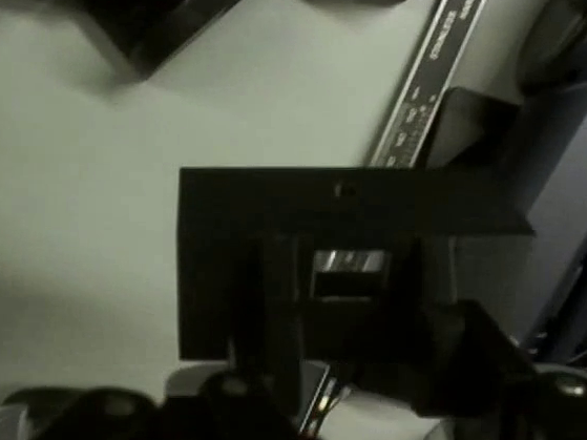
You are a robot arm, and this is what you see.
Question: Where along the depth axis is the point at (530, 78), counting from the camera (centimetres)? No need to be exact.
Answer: 29

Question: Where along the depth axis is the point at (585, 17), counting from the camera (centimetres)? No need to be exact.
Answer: 27

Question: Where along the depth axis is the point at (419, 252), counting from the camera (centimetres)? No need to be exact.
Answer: 15

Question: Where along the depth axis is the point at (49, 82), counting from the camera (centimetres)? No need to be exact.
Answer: 29

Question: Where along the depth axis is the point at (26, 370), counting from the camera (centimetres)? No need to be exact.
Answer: 29

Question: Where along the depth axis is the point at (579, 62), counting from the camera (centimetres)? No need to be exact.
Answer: 27

